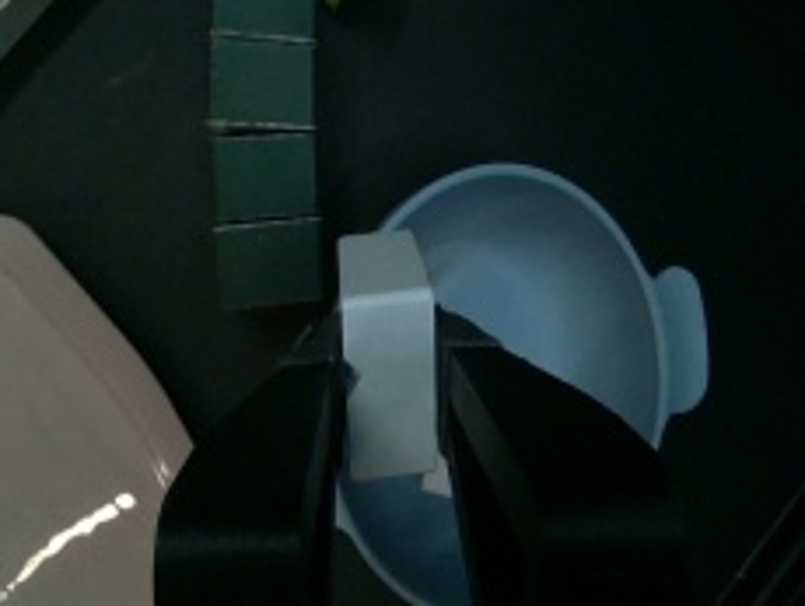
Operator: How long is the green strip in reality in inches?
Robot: 1.5 inches.
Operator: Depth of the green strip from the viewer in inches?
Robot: 8.5 inches.
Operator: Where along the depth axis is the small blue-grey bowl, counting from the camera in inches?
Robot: 10.1 inches.
